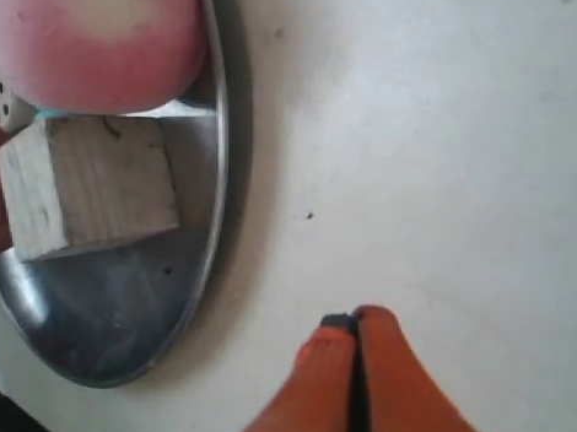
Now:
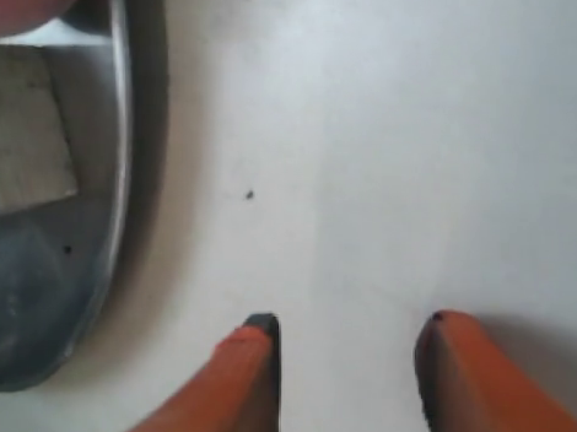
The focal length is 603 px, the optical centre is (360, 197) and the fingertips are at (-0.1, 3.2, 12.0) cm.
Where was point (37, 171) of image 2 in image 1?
[151, 209]
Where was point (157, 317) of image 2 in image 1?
[237, 318]
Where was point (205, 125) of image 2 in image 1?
[279, 167]
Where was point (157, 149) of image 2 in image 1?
[242, 188]
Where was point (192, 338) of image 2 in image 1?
[264, 335]
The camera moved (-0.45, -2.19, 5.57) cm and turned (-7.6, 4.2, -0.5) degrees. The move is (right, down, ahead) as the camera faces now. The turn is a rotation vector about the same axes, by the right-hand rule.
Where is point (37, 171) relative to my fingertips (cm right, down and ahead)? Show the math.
Match in image 1: (151, 209)
Lens distortion: small
Corrected for the turn = (151, 209) rotated by (7.6, -4.2, 0.5) degrees = (99, 126)
Parallax in x = 99 - 37 = 62 px
Pixels from centre = 99 - 360 = -261 px
Depth = (focal length · move right - pixels from centre · move ahead) / parallax = (603 · (-0.45) - (-261) · 5.57) / 62 = (-271.35 - (-1453.77)) / 62 = 1182.42 / 62 = 19.1 cm
Right of the camera = (x - centre x) · depth / focal length = (37 - 360) · 19.1 / 603 = -10.2 cm
Down from the camera = (y - centre y) · depth / focal length = (171 - 197) · 19.1 / 603 = -0.8 cm
Offset = (right, down, depth) - fingertips = (-10.2, -0.8, 19.1) - (-0.1, 3.2, 12.0) = (-10.1, -4.0, 7.1) cm
Would closing now pinch that exact spot? no
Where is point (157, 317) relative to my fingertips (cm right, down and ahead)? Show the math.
Match in image 1: (237, 318)
Lens distortion: small
Corrected for the turn = (237, 318) rotated by (7.6, -4.2, 0.5) degrees = (192, 237)
Parallax in y = 237 - 317 = -80 px
Pixels from centre = 237 - 197 = 40 px
Depth = (focal length · move down - pixels from centre · move ahead) / parallax = (603 · (-2.19) - 40 · 5.57) / (-80) = (-1320.57 - 222.8) / (-80) = -1543.37 / (-80) = 19.3 cm
Right of the camera = (x - centre x) · depth / focal length = (157 - 360) · 19.3 / 603 = -6.5 cm
Down from the camera = (y - centre y) · depth / focal length = (317 - 197) · 19.3 / 603 = 3.8 cm
Offset = (right, down, depth) - fingertips = (-6.5, 3.8, 19.3) - (-0.1, 3.2, 12.0) = (-6.4, 0.6, 7.3) cm
Would closing now pinch that exact spot? no
